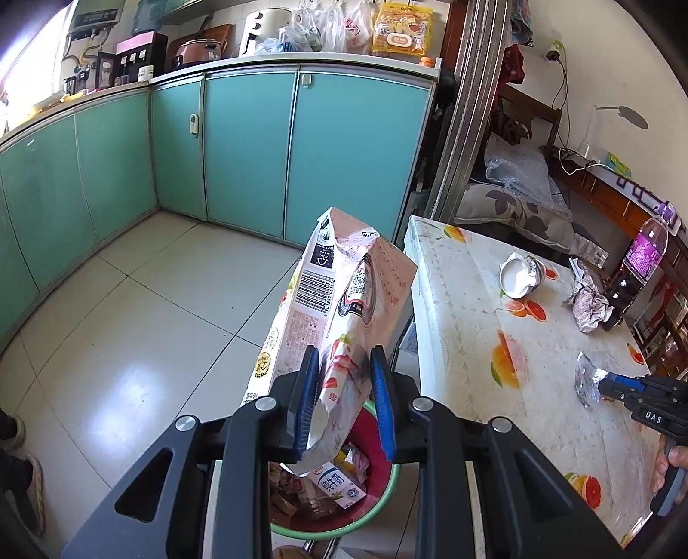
Prompt: How far does the camera sit from pixel (479, 240)?
Response: The camera is separated from pixel (479, 240) by 39.2 cm.

Prompt: How far back from the lens is pixel (307, 73)?
Response: The camera sees pixel (307, 73) at a depth of 61.4 cm.

Prompt: From this vantage point, how far off is pixel (428, 72)?
Response: From the lens, pixel (428, 72) is about 50.5 cm away.

Prompt: Depth-wise, pixel (311, 401) or pixel (347, 493): which comes first?
Response: Comparing how far pixel (311, 401) and pixel (347, 493) are from the camera, the nearer is pixel (311, 401).

Prompt: What's the depth of pixel (479, 320) in this frame?
Response: Relative to the camera, pixel (479, 320) sits at a depth of 24.9 cm.

